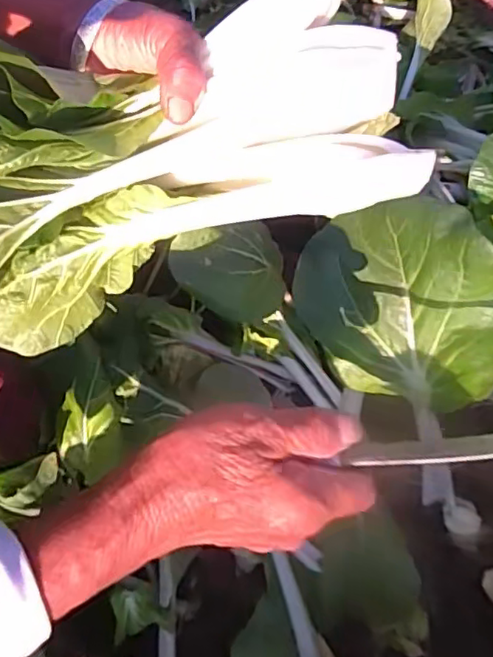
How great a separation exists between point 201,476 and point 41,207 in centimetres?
13.9

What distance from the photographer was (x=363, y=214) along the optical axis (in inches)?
16.37

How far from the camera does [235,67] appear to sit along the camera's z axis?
10.32 inches

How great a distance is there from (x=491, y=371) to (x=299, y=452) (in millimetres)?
157

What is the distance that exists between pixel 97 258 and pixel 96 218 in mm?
20

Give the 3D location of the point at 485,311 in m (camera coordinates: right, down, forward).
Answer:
(0.144, -0.018, 0.396)

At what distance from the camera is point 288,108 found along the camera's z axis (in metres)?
0.259

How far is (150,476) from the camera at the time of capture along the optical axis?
27.7cm

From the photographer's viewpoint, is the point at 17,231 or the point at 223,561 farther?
the point at 223,561

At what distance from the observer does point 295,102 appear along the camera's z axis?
0.258 meters

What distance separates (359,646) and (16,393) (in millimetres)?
287

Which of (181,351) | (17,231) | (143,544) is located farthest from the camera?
(181,351)

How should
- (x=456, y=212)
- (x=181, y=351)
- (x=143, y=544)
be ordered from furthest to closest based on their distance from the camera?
1. (x=181, y=351)
2. (x=456, y=212)
3. (x=143, y=544)

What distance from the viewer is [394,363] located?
43.1 cm

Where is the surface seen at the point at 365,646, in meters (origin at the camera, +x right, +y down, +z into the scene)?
(0.070, 0.194, 0.474)

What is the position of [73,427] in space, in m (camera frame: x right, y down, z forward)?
(-0.124, 0.065, 0.420)

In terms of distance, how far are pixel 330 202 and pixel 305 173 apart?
0.055ft

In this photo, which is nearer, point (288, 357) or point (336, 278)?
point (336, 278)

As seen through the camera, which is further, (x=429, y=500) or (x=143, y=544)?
(x=429, y=500)

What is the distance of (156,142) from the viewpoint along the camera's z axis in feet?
0.847

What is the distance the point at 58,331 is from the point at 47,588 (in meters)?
0.105

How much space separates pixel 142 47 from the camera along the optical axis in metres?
0.257

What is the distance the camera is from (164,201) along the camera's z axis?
0.258 metres
